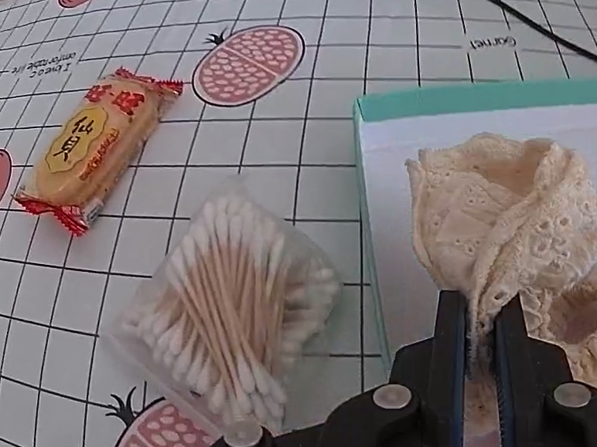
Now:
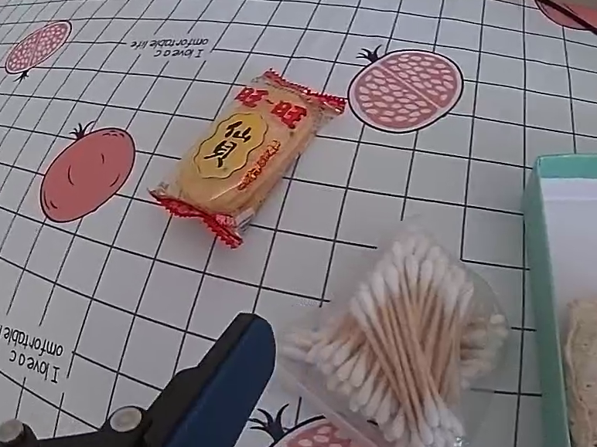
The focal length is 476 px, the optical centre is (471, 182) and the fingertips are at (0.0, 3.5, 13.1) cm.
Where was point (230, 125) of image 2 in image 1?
[77, 121]
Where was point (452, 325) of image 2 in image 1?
[265, 281]
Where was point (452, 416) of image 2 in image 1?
[270, 379]
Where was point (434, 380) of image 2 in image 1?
[249, 342]
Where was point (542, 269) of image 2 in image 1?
[366, 216]
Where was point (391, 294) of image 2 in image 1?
[202, 254]
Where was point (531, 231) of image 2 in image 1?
[361, 180]
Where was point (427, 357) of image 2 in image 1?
[241, 318]
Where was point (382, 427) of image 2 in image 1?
[204, 397]
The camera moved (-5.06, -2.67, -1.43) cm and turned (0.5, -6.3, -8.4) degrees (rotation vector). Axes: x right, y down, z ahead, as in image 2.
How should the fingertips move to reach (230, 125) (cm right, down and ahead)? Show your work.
Same point in image 1: (77, 121)
Lens distortion: too large to triangulate
Depth ≈ 20.4 cm
Right of the camera ≈ -11.4 cm
Down from the camera ≈ -2.7 cm
From the fingertips = (right, down, depth) − fingertips = (-11.4, -2.7, 20.4) − (0.0, 3.5, 13.1) = (-11.4, -6.2, 7.3) cm
Between the fingers? no
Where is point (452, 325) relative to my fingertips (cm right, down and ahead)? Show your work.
Same point in image 1: (265, 281)
Lens distortion: too large to triangulate
Depth ≈ 17.2 cm
Right of the camera = (x − centre x) × depth ÷ focal length = (452 − 471) × 17.2 ÷ 476 = -0.7 cm
Down from the camera = (y − centre y) × depth ÷ focal length = (325 − 182) × 17.2 ÷ 476 = 5.2 cm
From the fingertips = (right, down, depth) − fingertips = (-0.7, 5.2, 17.2) − (0.0, 3.5, 13.1) = (-0.7, 1.7, 4.1) cm
Between the fingers? no
